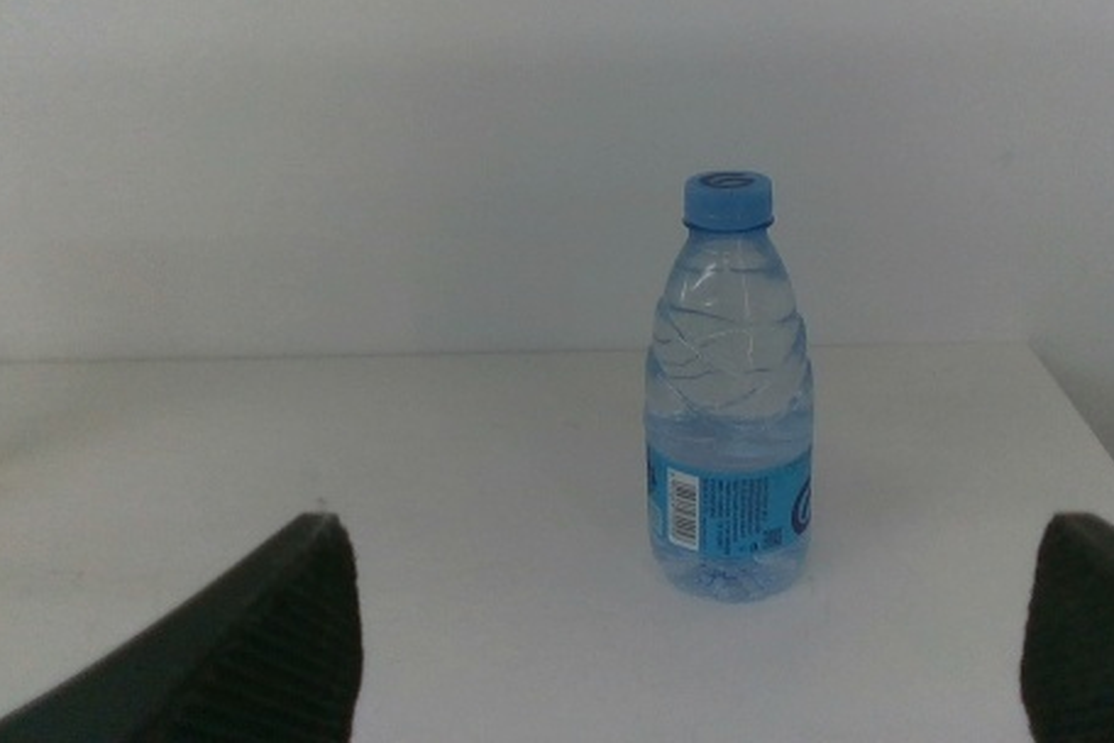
What's the grasp width for the bottle at (729, 377)?
Answer:
I'd estimate 6 centimetres.
Quick one: depth of the bottle at (729, 377)?
Answer:
Approximately 39 centimetres.
